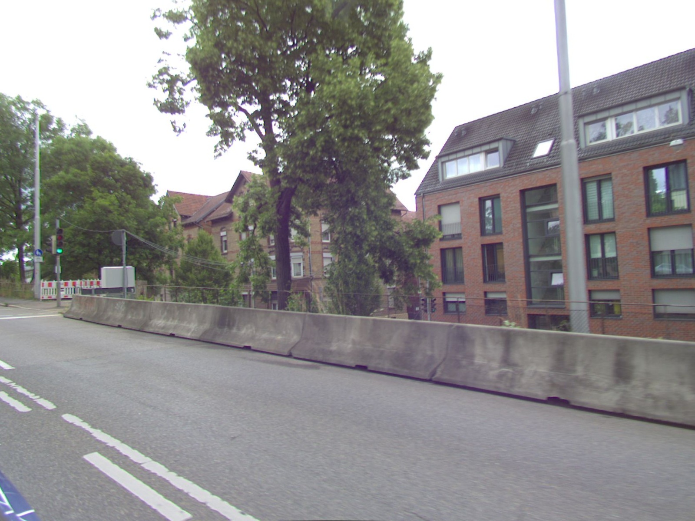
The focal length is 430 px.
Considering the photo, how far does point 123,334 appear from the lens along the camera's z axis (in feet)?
40.5

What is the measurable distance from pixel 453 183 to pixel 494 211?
318 cm

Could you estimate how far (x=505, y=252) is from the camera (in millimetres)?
25019

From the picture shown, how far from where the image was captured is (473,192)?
1041 inches

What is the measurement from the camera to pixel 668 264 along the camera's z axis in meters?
20.0

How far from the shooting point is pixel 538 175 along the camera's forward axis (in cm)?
2374

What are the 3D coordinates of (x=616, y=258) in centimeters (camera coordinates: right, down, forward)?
(1303, -11, 2145)

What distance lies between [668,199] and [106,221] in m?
29.8

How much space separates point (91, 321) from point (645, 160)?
23744mm

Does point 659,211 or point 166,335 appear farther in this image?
point 659,211

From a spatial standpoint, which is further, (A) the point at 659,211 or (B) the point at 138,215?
(B) the point at 138,215

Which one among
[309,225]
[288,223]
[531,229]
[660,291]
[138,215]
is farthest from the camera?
[138,215]

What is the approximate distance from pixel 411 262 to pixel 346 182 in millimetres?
3185

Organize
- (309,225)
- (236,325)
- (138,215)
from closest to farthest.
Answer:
(236,325) → (309,225) → (138,215)

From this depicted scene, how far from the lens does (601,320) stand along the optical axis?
21608 mm

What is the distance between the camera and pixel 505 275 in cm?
2513

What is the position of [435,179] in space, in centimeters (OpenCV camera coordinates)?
(597, -534, 2965)

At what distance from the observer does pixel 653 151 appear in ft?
65.9

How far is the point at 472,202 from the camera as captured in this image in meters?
26.4

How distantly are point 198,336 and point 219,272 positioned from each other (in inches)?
639

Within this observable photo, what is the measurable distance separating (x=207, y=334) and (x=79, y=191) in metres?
21.8

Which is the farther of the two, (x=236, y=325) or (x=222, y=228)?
(x=222, y=228)

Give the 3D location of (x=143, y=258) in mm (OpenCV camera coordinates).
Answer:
(-12708, -126, 26629)
